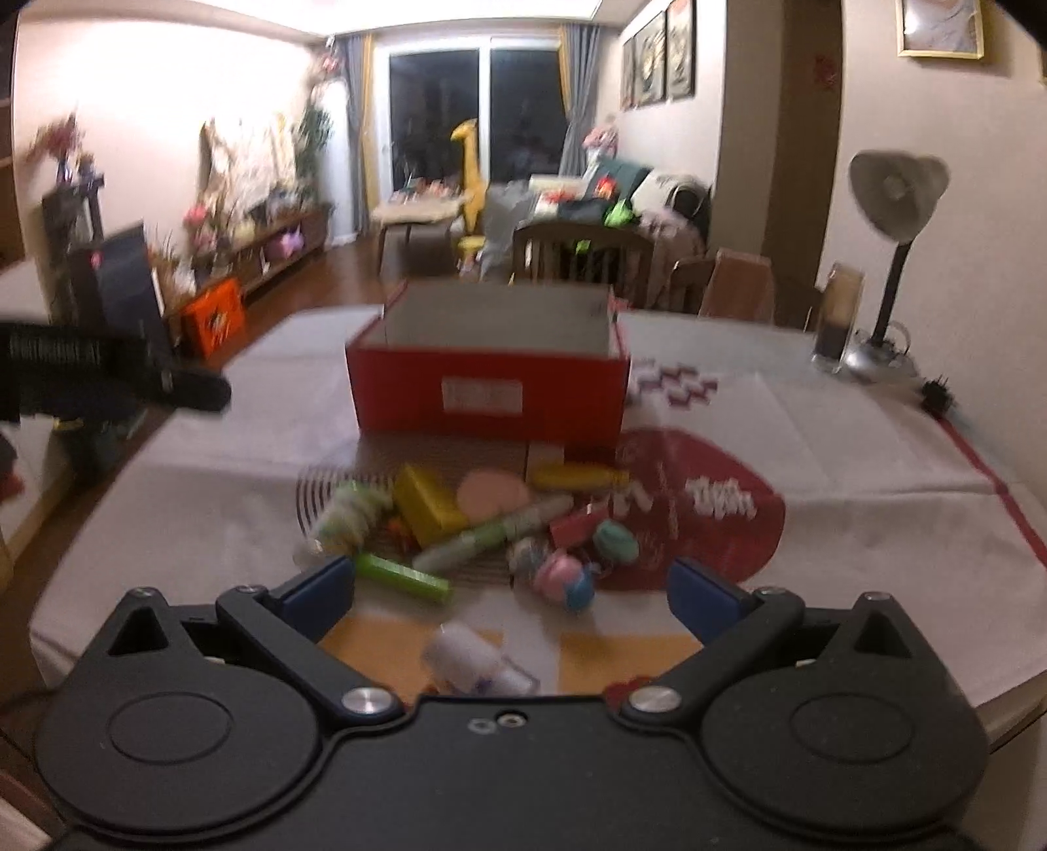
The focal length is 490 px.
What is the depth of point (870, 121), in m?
0.77
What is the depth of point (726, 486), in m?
0.45
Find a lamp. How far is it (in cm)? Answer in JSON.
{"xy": [881, 190], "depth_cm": 47.7}
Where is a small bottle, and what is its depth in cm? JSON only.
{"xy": [841, 300], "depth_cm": 63.2}
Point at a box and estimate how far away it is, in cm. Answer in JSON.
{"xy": [529, 361], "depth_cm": 45.3}
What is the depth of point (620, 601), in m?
0.35
